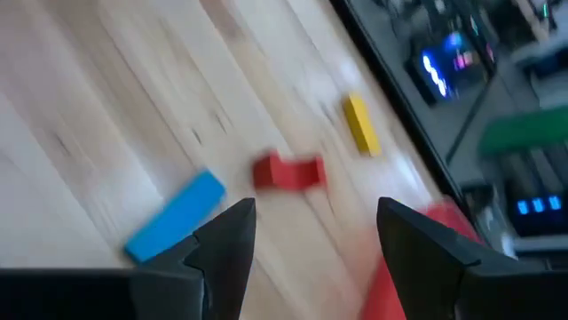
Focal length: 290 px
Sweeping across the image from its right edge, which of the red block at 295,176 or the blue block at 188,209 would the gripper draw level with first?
The red block.
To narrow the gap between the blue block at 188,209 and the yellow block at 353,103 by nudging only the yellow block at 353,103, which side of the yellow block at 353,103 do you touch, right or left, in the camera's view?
Right.
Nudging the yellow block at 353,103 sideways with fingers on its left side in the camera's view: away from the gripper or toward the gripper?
Away from the gripper.
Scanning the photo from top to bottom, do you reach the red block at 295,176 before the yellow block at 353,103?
No.
